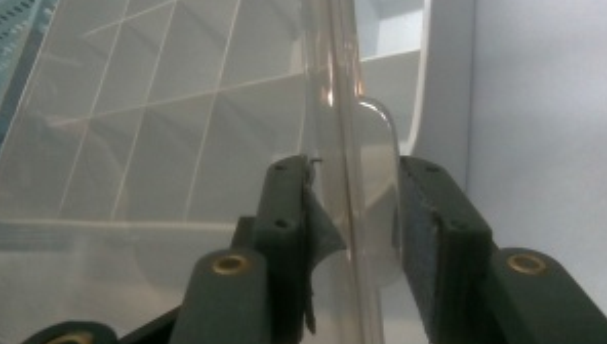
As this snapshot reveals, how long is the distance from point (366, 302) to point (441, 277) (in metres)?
0.025

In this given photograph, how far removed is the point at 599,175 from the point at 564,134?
22 mm

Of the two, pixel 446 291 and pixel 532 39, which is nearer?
pixel 446 291

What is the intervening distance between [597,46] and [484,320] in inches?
6.76

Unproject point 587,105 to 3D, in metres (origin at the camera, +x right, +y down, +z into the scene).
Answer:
(0.119, -0.028, 0.183)

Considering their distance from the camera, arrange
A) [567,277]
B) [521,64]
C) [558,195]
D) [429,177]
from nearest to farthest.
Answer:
[567,277], [429,177], [558,195], [521,64]

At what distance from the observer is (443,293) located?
2.97 inches

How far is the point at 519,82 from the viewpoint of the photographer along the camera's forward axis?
20.2 centimetres

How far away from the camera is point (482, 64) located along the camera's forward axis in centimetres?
21.5

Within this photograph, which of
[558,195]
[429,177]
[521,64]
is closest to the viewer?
[429,177]

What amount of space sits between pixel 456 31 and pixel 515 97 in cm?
4.4

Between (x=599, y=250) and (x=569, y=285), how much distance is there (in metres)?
0.125

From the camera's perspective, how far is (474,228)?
2.87 inches

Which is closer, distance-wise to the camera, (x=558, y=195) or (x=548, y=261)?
(x=548, y=261)

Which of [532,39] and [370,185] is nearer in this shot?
[370,185]

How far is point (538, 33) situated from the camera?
20.4cm

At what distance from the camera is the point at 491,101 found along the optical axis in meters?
0.207

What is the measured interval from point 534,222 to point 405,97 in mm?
76

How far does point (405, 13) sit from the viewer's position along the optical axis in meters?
0.248

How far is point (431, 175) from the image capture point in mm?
93

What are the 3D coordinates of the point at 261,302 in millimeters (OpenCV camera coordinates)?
(-6, 18, 62)

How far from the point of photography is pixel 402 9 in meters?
0.249

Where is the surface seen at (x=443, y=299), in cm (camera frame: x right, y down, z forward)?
(2.4, 2.2, 7.6)
